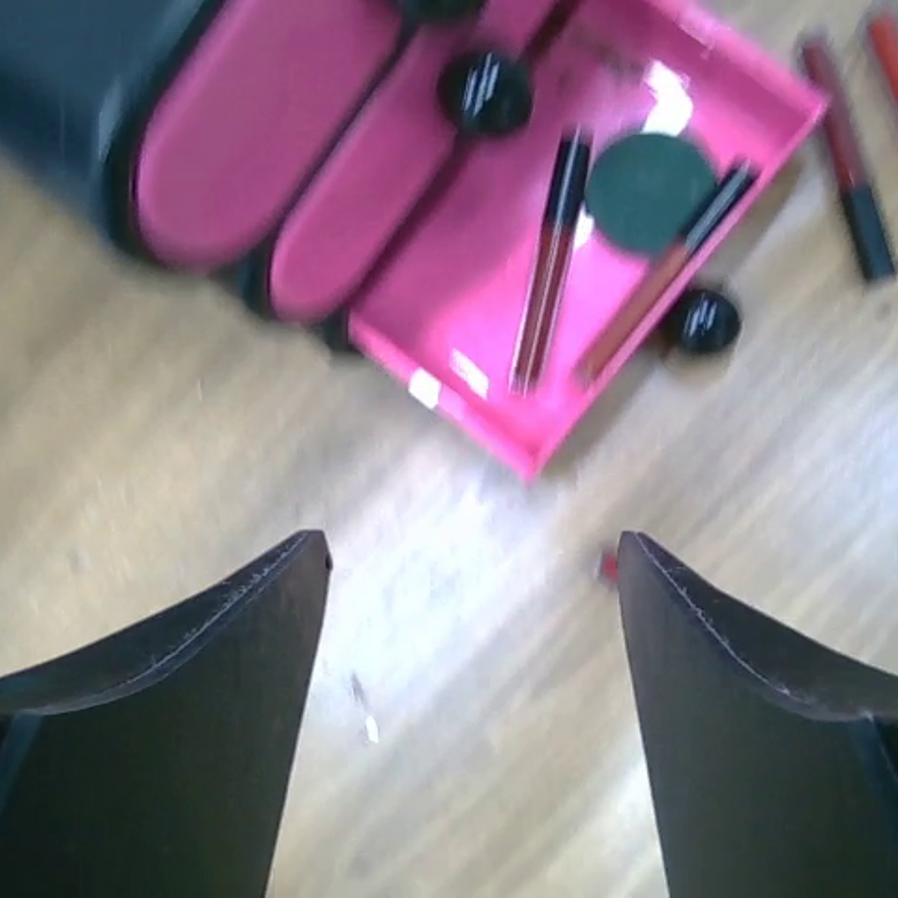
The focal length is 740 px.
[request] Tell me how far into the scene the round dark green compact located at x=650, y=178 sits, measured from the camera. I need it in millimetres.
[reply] 287 mm
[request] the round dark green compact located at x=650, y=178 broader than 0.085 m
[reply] no
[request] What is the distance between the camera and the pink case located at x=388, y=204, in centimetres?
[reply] 24.1 cm
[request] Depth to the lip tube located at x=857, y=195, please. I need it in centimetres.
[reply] 27.9 cm
